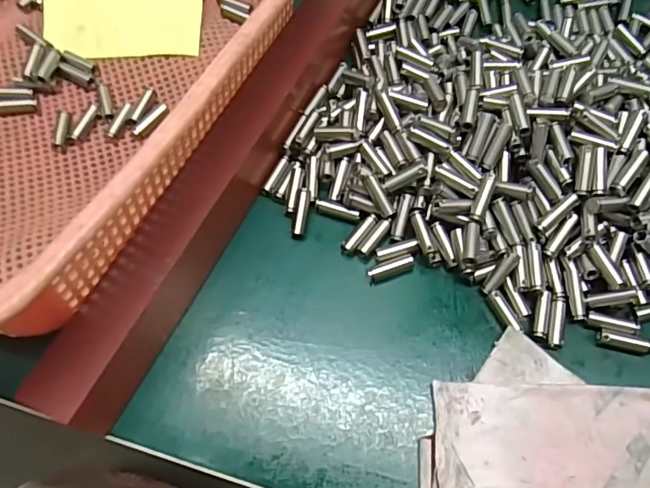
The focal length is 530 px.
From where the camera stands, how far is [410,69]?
0.303m

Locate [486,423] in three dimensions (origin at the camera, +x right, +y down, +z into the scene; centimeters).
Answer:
(7.3, 8.1, 23.2)

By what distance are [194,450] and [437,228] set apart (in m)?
0.156

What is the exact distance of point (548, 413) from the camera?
0.765ft

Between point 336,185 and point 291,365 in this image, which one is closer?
point 291,365

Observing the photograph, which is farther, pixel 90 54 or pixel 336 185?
pixel 90 54

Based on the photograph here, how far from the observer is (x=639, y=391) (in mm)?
234

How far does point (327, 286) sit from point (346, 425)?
0.228 feet

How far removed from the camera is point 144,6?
1.140 feet

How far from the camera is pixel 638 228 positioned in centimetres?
24.7

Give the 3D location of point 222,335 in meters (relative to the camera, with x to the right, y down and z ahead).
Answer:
(-0.050, 0.045, 0.264)

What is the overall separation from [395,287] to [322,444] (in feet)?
0.275

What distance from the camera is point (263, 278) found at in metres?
0.278

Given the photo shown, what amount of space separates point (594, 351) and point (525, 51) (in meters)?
0.179

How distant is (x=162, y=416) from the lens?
24.8 cm

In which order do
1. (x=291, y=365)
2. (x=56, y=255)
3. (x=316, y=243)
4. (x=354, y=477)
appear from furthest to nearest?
(x=316, y=243) > (x=291, y=365) > (x=354, y=477) > (x=56, y=255)

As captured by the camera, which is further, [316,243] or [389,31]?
[389,31]

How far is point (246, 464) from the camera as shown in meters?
0.236

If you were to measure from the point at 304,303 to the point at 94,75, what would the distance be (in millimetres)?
197

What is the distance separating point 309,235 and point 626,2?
274 millimetres

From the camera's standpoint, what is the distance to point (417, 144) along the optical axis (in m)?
0.280

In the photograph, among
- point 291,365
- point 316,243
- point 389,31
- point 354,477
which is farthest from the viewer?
point 389,31

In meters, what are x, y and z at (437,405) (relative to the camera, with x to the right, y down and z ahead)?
(0.052, 0.073, 0.236)
